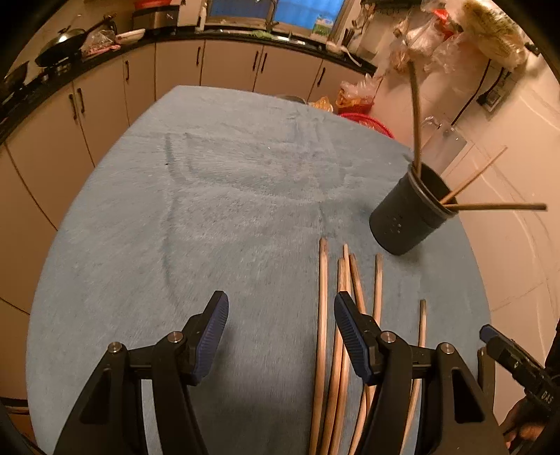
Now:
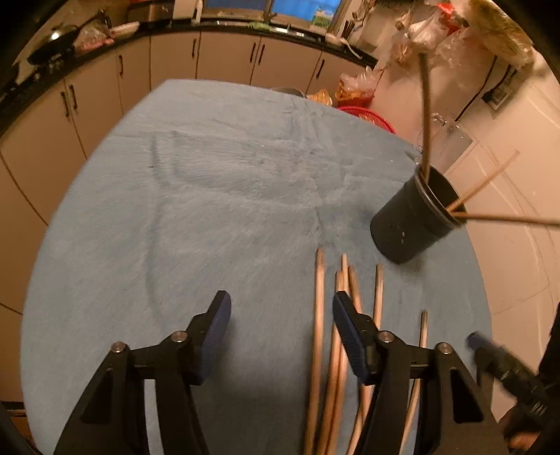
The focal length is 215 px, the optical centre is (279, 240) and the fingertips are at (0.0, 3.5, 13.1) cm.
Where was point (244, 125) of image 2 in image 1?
[252, 129]
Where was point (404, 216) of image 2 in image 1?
[400, 210]
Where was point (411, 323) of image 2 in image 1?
[410, 316]
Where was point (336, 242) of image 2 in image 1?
[337, 233]
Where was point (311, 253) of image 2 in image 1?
[315, 242]
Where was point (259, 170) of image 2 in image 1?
[266, 169]
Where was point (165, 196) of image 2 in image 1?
[180, 190]
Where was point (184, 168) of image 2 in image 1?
[197, 166]
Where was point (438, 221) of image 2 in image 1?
[432, 214]
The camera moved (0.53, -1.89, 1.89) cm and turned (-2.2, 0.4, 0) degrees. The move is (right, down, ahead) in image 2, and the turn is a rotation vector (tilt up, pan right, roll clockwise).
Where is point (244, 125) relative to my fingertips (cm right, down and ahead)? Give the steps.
In image 1: (252, 129)
Lens distortion: too large to triangulate
Depth ≈ 28.4 cm
Right of the camera ≈ -5.2 cm
Down from the camera ≈ -17.0 cm
Offset = (right, down, depth) - fingertips = (-5.2, -17.0, 28.4) - (0.0, 3.5, 13.1) = (-5.2, -20.5, 15.3) cm
Between the fingers? no
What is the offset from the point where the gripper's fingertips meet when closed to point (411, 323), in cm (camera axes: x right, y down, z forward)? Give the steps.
In image 1: (410, 316)
Lens distortion: too large to triangulate
Depth ≈ 19.8 cm
Right of the camera ≈ 15.0 cm
Down from the camera ≈ 9.5 cm
Offset = (right, down, depth) - fingertips = (15.0, 9.5, 19.8) - (0.0, 3.5, 13.1) = (15.0, 6.0, 6.7) cm
Between the fingers? no
